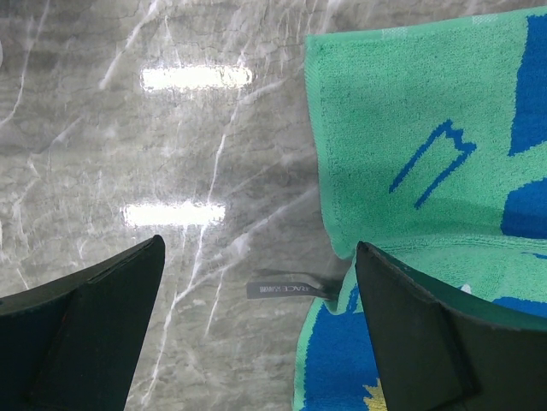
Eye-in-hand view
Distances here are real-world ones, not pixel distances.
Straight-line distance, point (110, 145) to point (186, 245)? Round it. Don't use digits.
eight centimetres
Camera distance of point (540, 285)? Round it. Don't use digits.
twenty-two centimetres
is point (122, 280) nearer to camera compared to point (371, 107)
yes
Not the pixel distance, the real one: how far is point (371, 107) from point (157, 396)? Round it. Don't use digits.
twenty-seven centimetres
